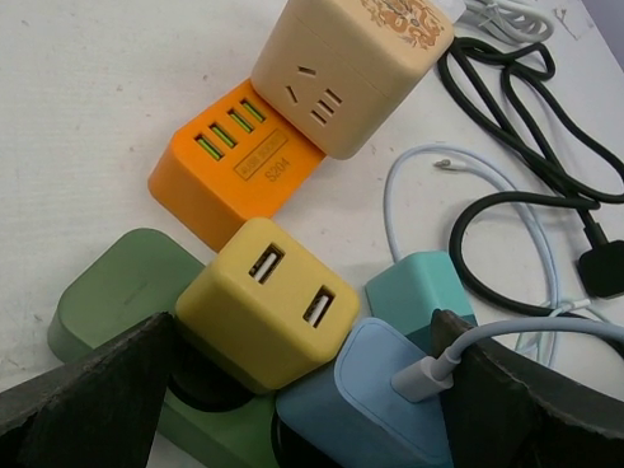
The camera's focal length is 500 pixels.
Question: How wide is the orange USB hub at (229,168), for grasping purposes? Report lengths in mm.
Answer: Approximately 62 millimeters.

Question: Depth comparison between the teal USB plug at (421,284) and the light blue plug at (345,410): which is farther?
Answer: The teal USB plug.

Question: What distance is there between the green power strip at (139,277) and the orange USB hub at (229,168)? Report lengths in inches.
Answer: Approximately 2.2 inches.

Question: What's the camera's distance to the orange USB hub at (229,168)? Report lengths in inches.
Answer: Approximately 7.6 inches.

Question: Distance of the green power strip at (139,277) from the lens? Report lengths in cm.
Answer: Approximately 15.9 centimeters.

